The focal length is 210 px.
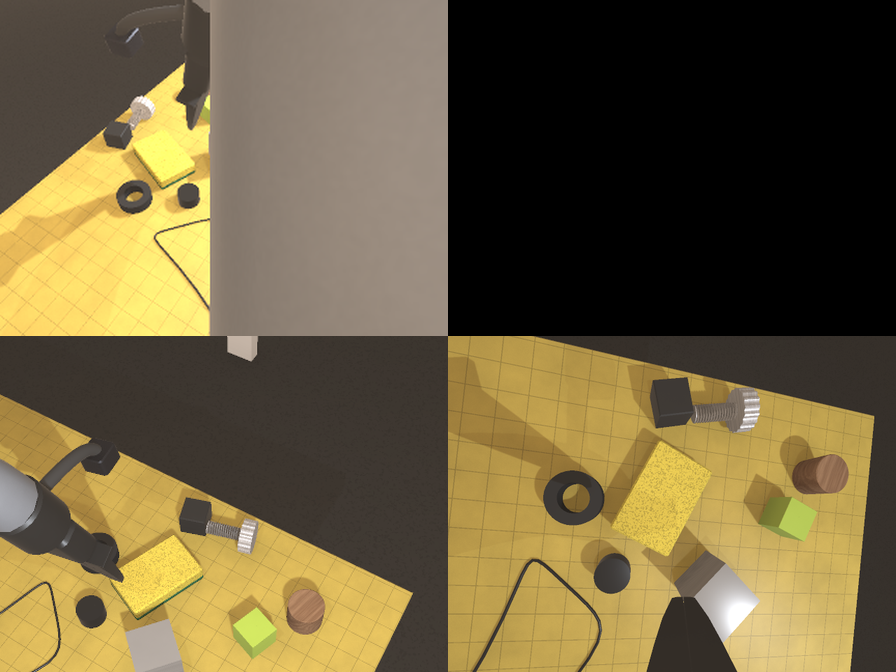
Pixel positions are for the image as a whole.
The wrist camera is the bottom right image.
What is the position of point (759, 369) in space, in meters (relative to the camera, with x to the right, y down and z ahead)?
(0.547, -0.839, 1.291)

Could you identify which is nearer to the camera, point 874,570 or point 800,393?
point 800,393

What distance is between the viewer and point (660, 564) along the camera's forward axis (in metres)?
0.253

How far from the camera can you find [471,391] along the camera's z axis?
213 millimetres

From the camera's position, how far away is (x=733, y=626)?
0.210m

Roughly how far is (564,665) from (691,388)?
357 mm

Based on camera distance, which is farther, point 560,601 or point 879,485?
point 879,485

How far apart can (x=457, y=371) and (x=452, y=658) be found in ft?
0.960

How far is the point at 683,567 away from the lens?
25.8 cm

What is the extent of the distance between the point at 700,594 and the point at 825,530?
0.221 metres

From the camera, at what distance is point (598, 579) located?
0.217 meters

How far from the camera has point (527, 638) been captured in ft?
0.740

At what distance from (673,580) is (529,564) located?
161mm

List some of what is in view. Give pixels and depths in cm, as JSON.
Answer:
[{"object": "bolt", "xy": [733, 411], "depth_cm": 23.4}, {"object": "sponge", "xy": [661, 498], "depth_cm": 22.6}, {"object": "block", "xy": [717, 593], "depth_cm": 20.7}, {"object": "cube", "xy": [787, 517], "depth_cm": 24.1}, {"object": "cylinder", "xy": [612, 573], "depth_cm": 22.0}]

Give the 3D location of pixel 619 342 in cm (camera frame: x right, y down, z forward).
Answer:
(-28.7, -87.7, 112.7)

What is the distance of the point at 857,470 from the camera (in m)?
0.308

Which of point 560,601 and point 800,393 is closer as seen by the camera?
point 560,601

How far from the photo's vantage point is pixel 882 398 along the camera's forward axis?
4.854ft
